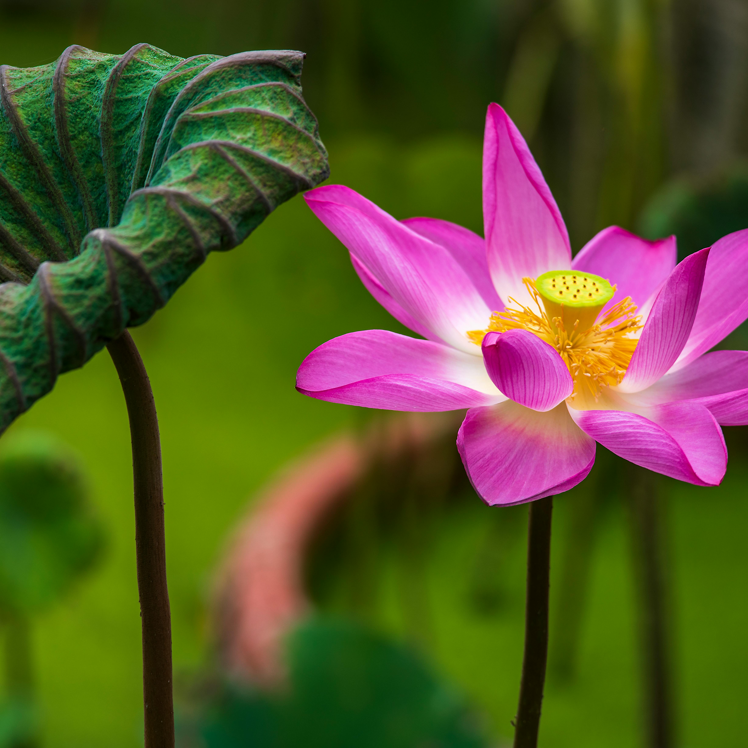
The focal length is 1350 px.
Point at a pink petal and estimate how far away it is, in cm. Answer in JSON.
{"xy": [394, 372], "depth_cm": 49.0}
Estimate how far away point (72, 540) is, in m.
0.926
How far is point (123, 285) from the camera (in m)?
0.419
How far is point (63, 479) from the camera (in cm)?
92.2
